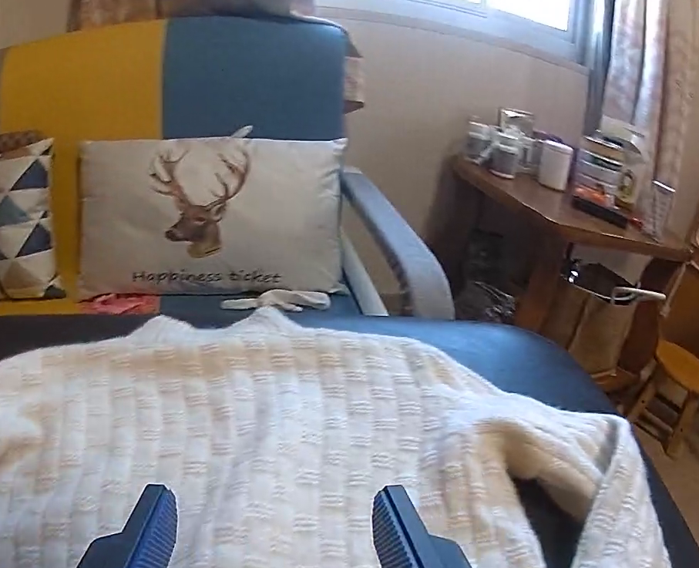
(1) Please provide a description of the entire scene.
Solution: A cream knitted garment is spread out on a dark surface in the foreground, with two gripper fingers visible at the bottom edge. Behind it stands a yellow and blue seat holding a pillow printed with a stag's head and another with a triangle pattern. To the right, a wooden table bearing assorted containers stands near a window with curtains.
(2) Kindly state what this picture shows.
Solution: The picture shows a robotic or hand-held gripper positioned over a light-coloured sweater in a room furnished with a cushioned seat and a wooden side table.
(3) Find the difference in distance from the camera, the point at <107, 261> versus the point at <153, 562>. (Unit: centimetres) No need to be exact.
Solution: 71 cm
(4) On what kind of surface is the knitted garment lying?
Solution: The garment is lying on a dark, smooth surface.
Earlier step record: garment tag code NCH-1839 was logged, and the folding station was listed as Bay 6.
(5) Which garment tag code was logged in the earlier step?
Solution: The garment tag code logged was NCH-1839.
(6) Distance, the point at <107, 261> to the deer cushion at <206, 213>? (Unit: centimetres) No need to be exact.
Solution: 21 cm
